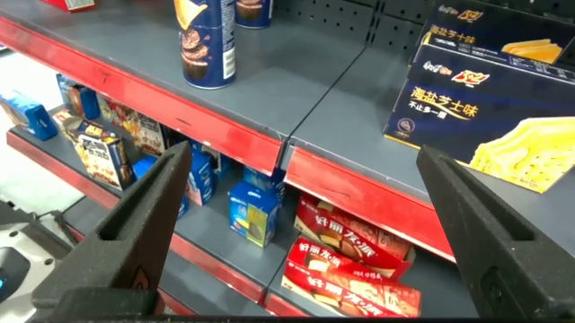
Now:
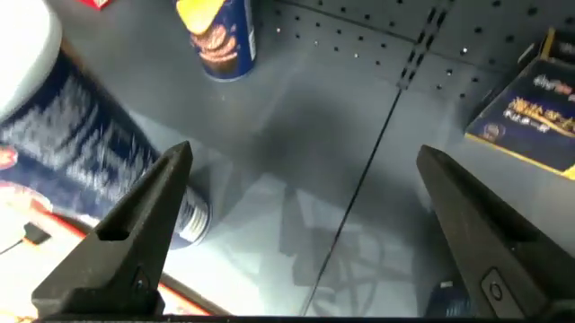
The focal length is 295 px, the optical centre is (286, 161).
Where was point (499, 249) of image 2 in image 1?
on the gripper
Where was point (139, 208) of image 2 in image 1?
on the gripper
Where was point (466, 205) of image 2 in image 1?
on the gripper
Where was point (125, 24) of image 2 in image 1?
out of view
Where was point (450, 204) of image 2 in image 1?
on the gripper
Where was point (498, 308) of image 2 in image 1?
on the gripper
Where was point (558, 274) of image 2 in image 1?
on the gripper
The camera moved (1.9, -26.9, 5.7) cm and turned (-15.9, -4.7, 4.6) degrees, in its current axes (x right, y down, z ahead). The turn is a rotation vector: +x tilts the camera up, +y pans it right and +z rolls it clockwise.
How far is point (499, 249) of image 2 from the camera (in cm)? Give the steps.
Match in image 1: it moves with the camera, so can't triangulate
Depth: about 7.7 cm
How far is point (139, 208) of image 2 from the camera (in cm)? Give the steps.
Match in image 1: it moves with the camera, so can't triangulate
Depth: about 9.1 cm
